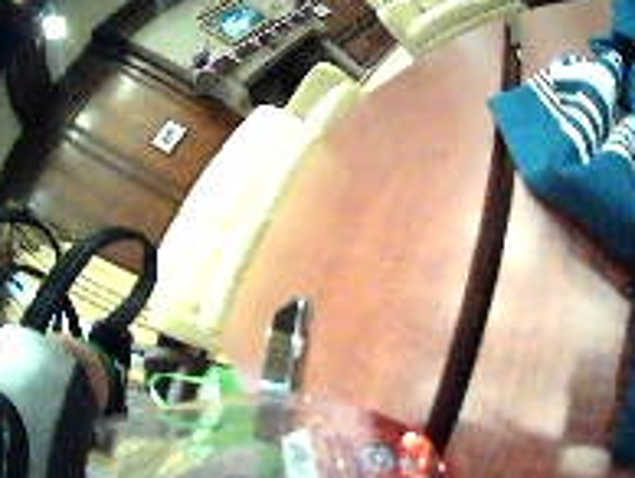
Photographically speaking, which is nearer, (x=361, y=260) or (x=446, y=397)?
(x=446, y=397)

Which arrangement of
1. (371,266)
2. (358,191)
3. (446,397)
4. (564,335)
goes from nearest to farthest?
(564,335) < (446,397) < (371,266) < (358,191)

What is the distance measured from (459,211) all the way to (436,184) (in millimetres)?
39

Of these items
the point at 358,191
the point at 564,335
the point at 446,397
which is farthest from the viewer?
the point at 358,191

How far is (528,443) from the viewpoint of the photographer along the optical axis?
2.25 inches

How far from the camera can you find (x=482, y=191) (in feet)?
0.447

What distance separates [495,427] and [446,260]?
91mm

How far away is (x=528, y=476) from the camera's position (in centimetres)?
4.8

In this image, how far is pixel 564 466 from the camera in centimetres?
3.9

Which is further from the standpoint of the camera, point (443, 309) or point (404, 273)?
point (404, 273)

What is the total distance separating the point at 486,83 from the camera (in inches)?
7.61

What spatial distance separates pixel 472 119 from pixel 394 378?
201 millimetres

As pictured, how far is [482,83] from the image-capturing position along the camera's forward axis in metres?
0.198

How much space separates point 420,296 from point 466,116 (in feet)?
0.538

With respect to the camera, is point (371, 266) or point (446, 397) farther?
point (371, 266)

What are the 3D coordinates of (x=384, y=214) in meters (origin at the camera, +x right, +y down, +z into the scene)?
(0.054, -0.021, 0.216)

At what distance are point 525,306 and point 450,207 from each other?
80 mm

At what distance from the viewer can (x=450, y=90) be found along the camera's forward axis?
0.245 metres

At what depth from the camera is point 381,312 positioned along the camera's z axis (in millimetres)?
158

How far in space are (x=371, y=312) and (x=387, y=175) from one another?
143mm

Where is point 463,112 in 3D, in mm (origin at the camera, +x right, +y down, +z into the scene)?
(122, -117, 199)

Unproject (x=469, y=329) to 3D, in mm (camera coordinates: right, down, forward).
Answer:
(74, 43, 111)

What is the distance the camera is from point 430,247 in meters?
0.152
